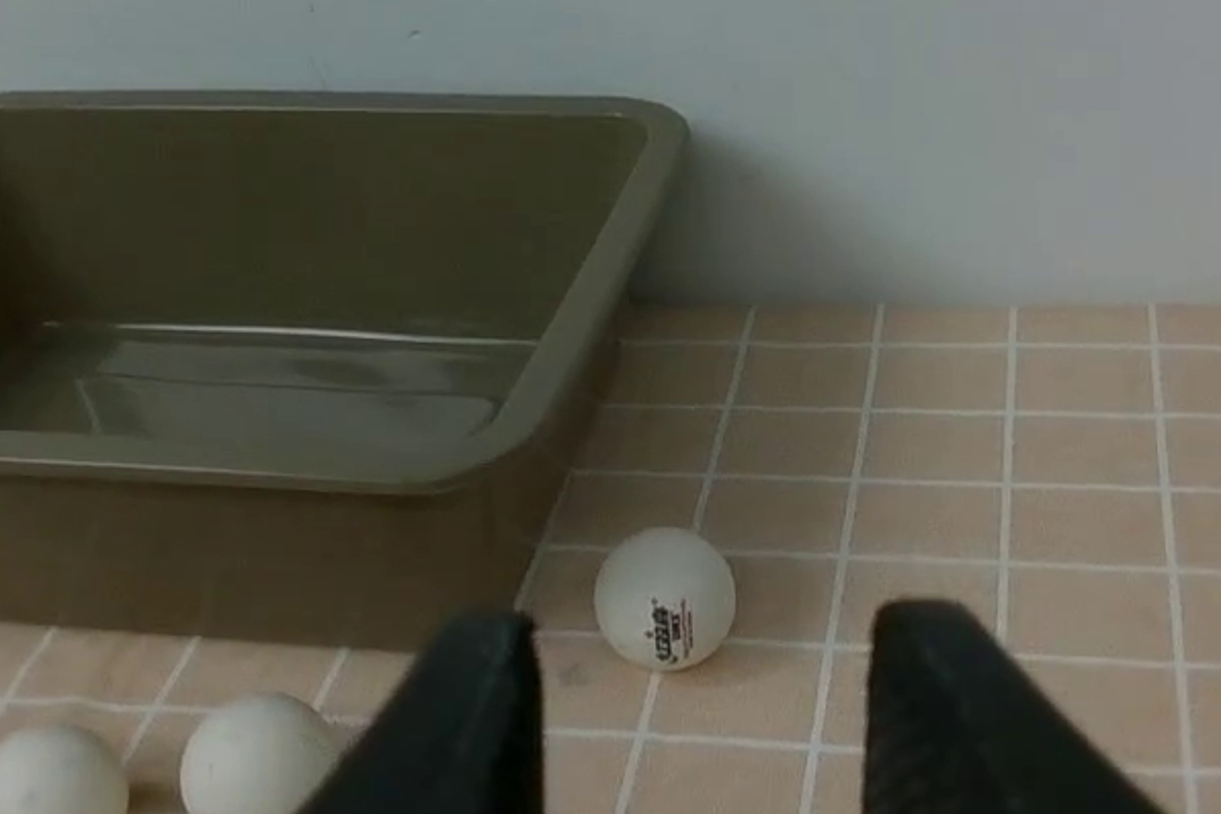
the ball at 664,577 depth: 20 in
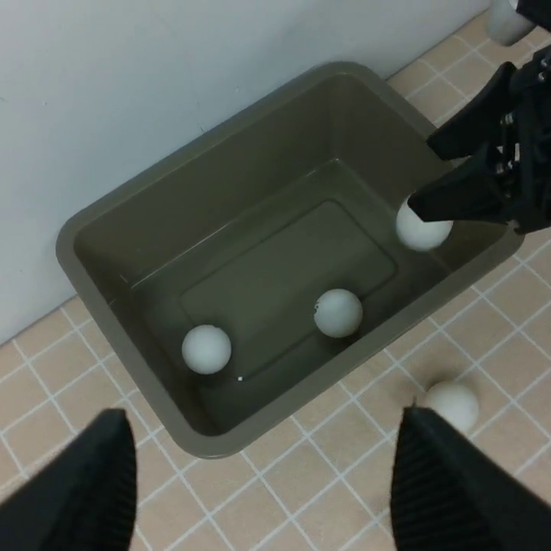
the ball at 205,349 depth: 21 in
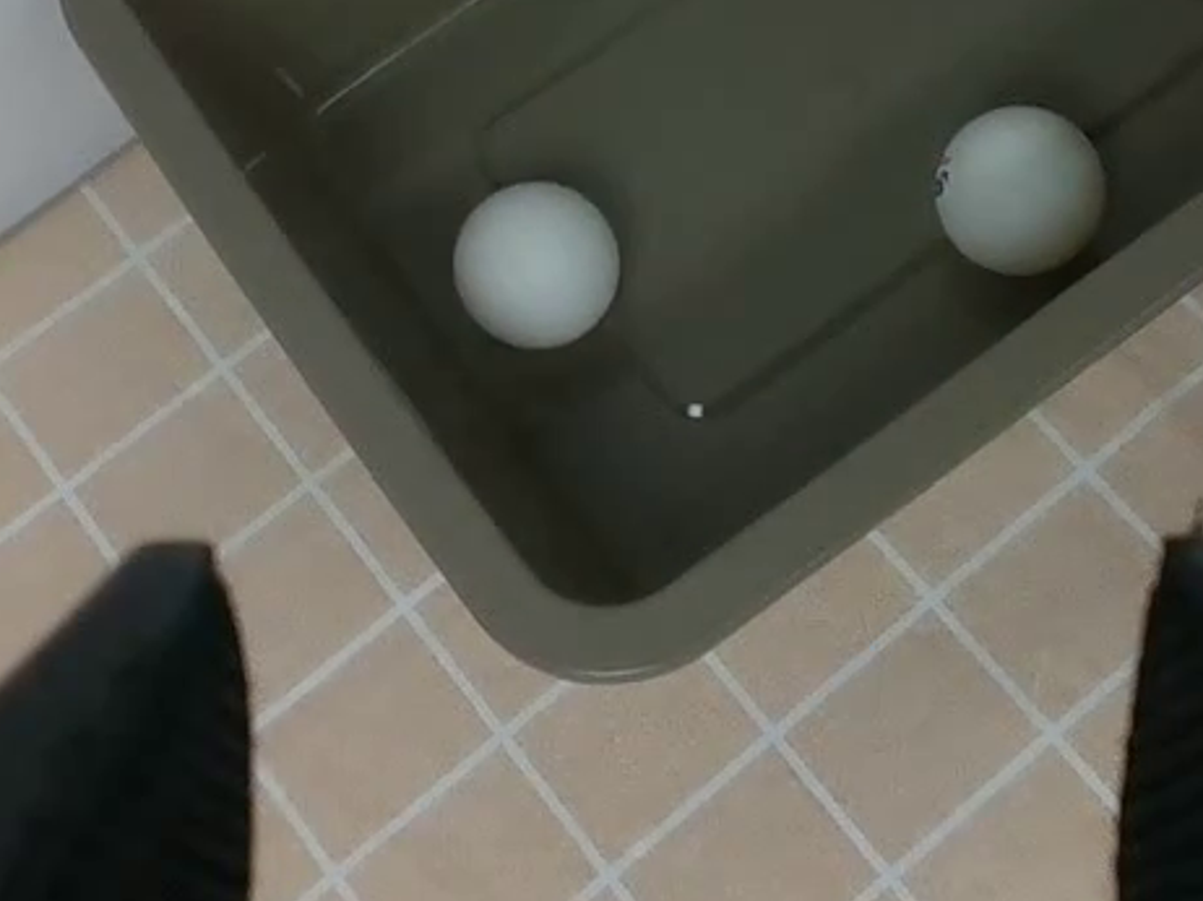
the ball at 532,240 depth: 21 in
